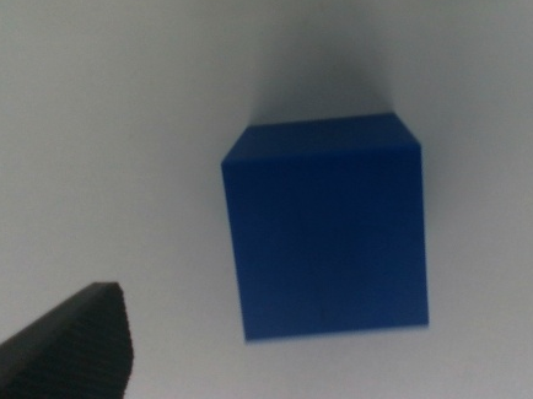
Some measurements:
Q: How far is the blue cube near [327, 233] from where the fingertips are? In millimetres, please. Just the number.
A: 27
